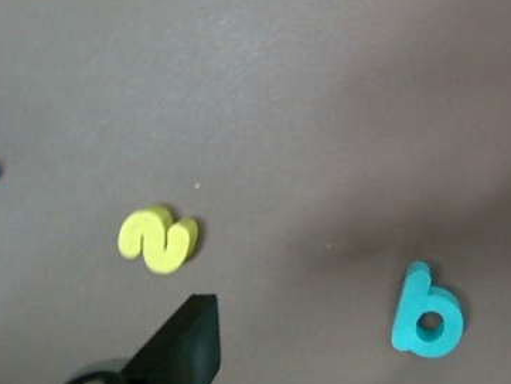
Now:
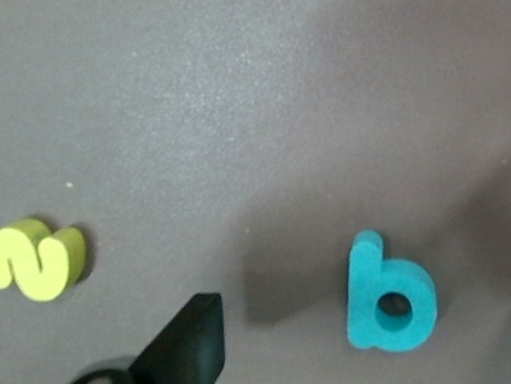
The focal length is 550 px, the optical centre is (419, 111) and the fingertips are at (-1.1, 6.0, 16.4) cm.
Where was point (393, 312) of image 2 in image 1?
[426, 327]
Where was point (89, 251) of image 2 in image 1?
[200, 239]
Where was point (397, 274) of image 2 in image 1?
[438, 298]
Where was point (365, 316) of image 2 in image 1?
[408, 326]
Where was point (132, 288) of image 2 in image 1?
[229, 273]
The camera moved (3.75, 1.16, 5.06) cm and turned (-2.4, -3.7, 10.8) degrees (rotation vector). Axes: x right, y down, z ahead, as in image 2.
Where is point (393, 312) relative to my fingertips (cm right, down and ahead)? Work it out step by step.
Same point in image 1: (426, 327)
Lens distortion: small
With the camera's turn undone = (426, 327) rotated by (2.4, 3.7, -10.8) degrees = (499, 294)
Parallax in x = 499 - 393 = 106 px
Pixels from centre = 499 - 419 = 80 px
Depth = (focal length × move right - pixels from centre × move ahead) / parallax = (550 × 3.75 - 80 × 5.06) / 106 = (2062.5 - 404.8) / 106 = 1657.7 / 106 = 15.6 cm
Right of the camera = (x - centre x) × depth / focal length = (393 - 419) × 15.6 / 550 = -0.7 cm
Down from the camera = (y - centre y) × depth / focal length = (312 - 111) × 15.6 / 550 = 5.7 cm
From the fingertips = (right, down, depth) - fingertips = (-0.7, 5.7, 15.6) - (-1.1, 6.0, 16.4) = (0.4, -0.3, -0.8) cm
If I closed now, would that point be between the fingertips? yes
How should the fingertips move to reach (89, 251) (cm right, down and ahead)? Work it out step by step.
Same point in image 1: (200, 239)
Lens distortion: small
With the camera's turn undone = (200, 239) rotated by (2.4, 3.7, -10.8) degrees = (267, 247)
Parallax in x = 267 - 89 = 178 px
Pixels from centre = 267 - 419 = -152 px
Depth = (focal length × move right - pixels from centre × move ahead) / parallax = (550 × 3.75 - (-152) × 5.06) / 178 = (2062.5 - (-769.12)) / 178 = 2831.62 / 178 = 15.9 cm
Right of the camera ≈ -9.7 cm
Down from the camera ≈ 4.1 cm
From the fingertips = (right, down, depth) - fingertips = (-9.7, 4.1, 15.9) - (-1.1, 6.0, 16.4) = (-8.6, -1.9, -0.5) cm
If I closed now, would that point be between the fingertips? no
